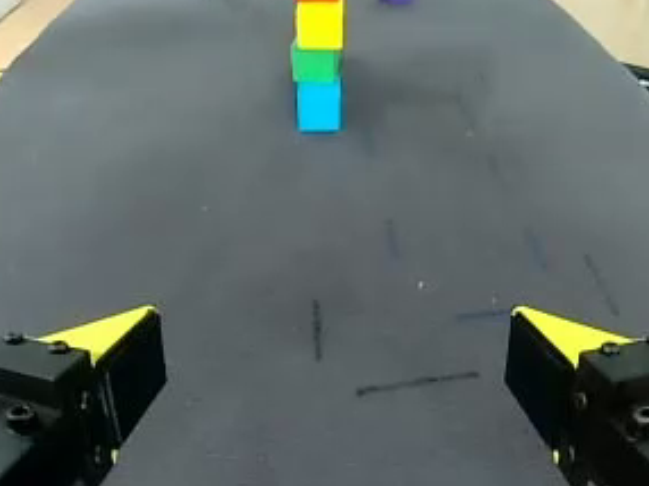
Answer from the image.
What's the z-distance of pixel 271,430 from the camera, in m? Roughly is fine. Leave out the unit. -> 0.20
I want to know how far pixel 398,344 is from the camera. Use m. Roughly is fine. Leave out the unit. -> 0.23
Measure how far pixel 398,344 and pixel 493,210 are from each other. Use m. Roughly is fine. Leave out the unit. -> 0.11
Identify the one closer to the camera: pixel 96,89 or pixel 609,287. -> pixel 609,287
